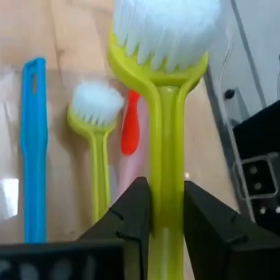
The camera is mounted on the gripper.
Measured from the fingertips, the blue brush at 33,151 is 4.5 in away.
